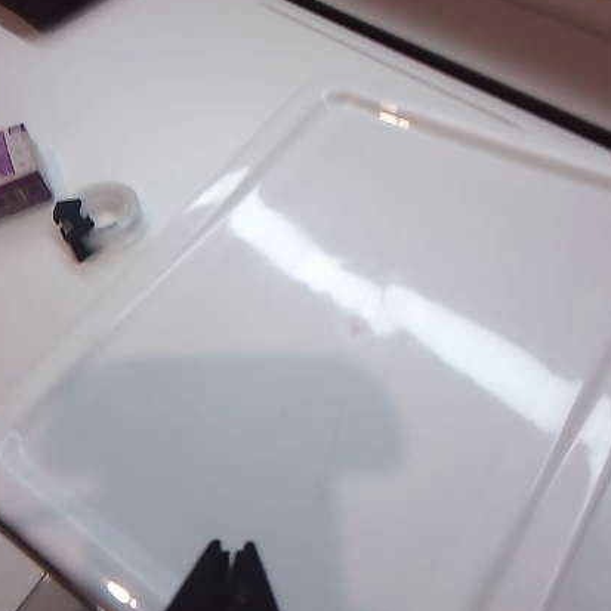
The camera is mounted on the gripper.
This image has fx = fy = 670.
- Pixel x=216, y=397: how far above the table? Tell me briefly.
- Pixel x=216, y=397 is 6.2 inches above the table.
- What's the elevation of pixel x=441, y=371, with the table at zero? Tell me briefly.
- Relative to the table, the height of pixel x=441, y=371 is 6.1 inches.
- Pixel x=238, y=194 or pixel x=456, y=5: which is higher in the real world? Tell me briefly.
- Of pixel x=238, y=194 and pixel x=456, y=5, pixel x=238, y=194 is higher.
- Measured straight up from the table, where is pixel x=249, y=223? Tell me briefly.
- Relative to the table, the height of pixel x=249, y=223 is 6.1 inches.
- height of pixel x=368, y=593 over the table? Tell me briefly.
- Pixel x=368, y=593 is 6.2 inches above the table.
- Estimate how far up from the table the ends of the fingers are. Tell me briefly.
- The tool tip's height over the table is 8.0 inches.
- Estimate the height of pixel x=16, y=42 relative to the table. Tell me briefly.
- Pixel x=16, y=42 is 0.0 inches above the table.
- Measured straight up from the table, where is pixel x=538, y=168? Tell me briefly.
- Measured up from the table, pixel x=538, y=168 is at 6.1 inches.
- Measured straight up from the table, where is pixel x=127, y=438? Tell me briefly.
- Measured up from the table, pixel x=127, y=438 is at 6.2 inches.
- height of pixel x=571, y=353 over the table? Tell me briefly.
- Relative to the table, the height of pixel x=571, y=353 is 6.1 inches.
